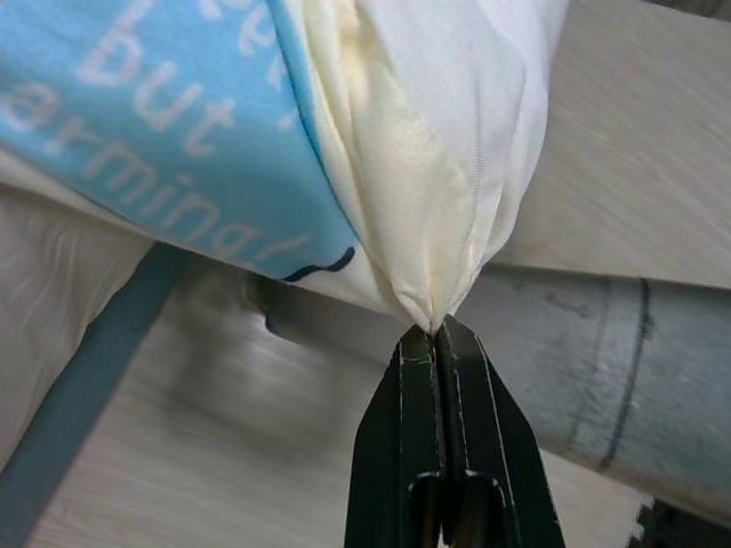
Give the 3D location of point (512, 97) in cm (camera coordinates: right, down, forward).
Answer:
(3.2, -3.9, 10.3)

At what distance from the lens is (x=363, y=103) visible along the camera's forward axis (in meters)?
0.081

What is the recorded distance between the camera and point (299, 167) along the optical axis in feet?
0.288

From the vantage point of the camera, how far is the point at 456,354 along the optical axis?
8.5 cm

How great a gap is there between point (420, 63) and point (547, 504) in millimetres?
74

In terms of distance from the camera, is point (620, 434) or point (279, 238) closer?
point (279, 238)

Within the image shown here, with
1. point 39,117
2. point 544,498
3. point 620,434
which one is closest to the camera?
point 544,498

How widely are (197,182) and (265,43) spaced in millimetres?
30

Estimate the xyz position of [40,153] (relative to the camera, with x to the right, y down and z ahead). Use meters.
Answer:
(-0.065, -0.024, 0.092)

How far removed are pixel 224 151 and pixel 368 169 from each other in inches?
1.07

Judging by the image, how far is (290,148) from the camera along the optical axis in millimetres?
86

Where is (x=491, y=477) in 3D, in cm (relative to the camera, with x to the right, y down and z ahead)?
(1.8, 2.9, 6.5)

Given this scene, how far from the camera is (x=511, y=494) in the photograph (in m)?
0.063

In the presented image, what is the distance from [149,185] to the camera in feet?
0.319

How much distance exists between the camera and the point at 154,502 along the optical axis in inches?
19.74

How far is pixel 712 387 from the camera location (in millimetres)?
149

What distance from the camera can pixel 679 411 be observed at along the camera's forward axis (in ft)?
0.495

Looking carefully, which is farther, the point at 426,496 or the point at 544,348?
the point at 544,348

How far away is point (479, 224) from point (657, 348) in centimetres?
9.9

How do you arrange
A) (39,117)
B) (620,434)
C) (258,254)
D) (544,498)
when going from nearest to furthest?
(544,498) < (39,117) < (258,254) < (620,434)

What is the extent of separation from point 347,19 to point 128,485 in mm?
554

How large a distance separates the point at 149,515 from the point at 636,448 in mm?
517
